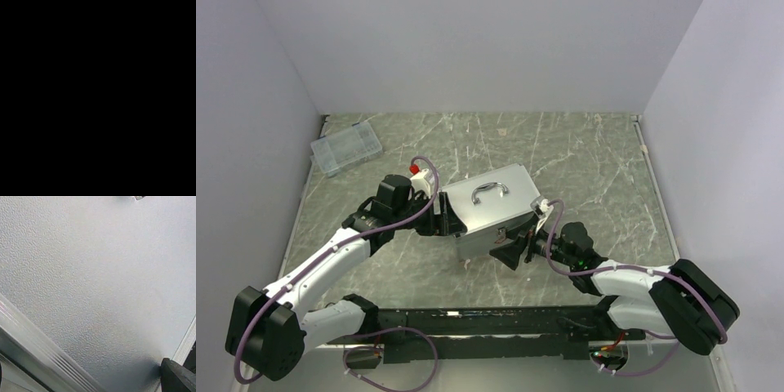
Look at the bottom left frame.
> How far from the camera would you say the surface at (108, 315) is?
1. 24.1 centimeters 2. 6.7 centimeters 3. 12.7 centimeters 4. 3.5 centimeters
3
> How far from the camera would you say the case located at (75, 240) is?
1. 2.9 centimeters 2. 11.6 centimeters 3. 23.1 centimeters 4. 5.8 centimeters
2
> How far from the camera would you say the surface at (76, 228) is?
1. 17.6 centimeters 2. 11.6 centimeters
2
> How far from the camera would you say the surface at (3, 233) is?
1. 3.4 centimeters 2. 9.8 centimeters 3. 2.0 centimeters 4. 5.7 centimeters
2
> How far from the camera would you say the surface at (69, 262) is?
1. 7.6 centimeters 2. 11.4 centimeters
2
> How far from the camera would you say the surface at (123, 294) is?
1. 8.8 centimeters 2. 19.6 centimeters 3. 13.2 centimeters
3
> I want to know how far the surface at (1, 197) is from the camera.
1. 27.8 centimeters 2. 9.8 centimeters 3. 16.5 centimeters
2
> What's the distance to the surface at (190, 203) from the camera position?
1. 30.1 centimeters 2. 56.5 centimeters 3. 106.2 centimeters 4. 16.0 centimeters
4
